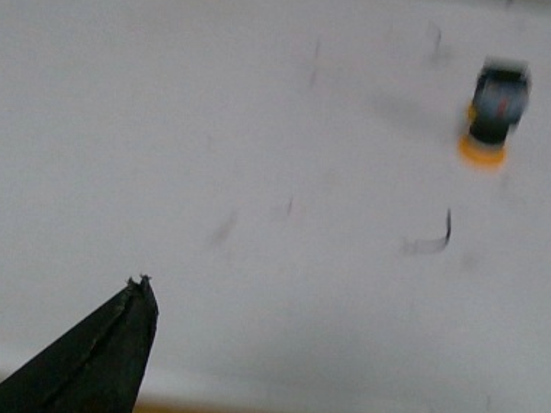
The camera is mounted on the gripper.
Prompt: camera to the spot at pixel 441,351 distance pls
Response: 337 millimetres.

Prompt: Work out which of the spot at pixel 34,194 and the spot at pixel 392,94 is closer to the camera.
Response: The spot at pixel 34,194.

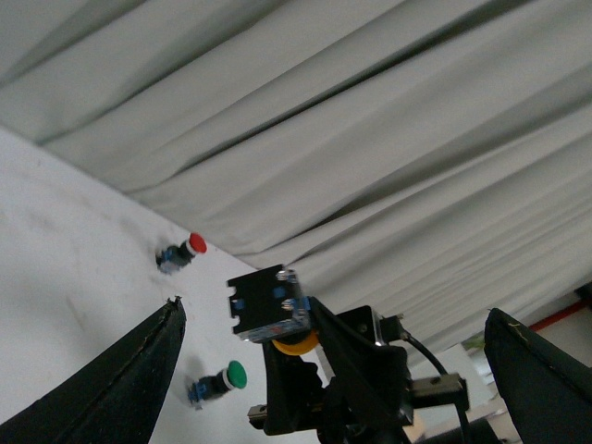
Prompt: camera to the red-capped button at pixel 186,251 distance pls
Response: 580 millimetres.

